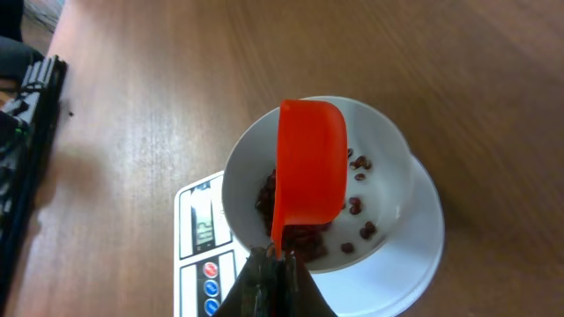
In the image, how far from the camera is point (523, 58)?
0.888 ft

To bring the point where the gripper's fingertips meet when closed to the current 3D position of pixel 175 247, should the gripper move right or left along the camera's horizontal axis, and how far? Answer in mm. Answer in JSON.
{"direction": "left", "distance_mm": 95}

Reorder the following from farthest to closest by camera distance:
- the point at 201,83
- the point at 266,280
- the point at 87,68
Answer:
1. the point at 87,68
2. the point at 201,83
3. the point at 266,280

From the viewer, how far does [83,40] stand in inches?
22.53

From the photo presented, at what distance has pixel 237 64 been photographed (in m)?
0.389

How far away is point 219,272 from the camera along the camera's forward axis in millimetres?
231

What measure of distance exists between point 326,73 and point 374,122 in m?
0.163

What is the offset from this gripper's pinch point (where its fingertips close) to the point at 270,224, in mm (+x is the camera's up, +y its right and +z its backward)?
(-14, -7, -115)

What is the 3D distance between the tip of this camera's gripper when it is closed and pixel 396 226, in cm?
8.2

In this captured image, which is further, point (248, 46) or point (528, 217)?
point (248, 46)

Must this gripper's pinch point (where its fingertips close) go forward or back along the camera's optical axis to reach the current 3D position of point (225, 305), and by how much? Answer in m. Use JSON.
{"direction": "back", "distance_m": 0.035}

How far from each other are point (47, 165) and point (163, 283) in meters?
0.286

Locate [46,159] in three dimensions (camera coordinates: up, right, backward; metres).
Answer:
(-0.003, -0.339, -0.412)

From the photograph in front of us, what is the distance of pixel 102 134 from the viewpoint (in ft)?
1.314

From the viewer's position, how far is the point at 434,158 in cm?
24.8

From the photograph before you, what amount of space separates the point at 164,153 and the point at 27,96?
0.315 metres

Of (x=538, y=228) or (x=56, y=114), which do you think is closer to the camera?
(x=538, y=228)

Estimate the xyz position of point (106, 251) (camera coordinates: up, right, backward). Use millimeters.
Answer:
(-99, -183, -300)

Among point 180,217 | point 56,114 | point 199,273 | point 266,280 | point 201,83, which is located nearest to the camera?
point 266,280

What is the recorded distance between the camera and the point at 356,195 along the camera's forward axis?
206 mm

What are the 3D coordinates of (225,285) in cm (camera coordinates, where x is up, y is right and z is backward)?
(-10.1, -4.3, -22.4)

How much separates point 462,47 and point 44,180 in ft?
1.780

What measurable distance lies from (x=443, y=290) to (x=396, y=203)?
3.11 inches

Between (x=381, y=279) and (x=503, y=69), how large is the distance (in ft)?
0.783

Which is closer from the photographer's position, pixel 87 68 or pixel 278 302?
pixel 278 302

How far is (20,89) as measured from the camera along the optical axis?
480 millimetres

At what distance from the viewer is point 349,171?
0.711 ft
